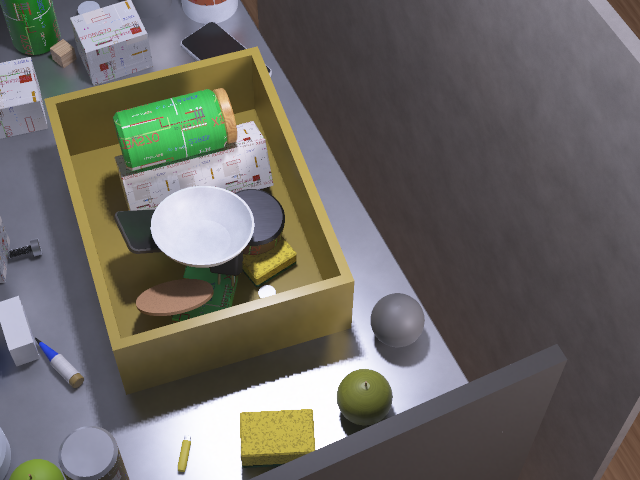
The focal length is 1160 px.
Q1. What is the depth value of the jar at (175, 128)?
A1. 1.49 metres.

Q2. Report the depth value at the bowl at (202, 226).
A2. 1.50 metres.

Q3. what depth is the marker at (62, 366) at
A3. 1.46 metres.

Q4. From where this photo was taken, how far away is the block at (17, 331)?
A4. 1.45 metres.

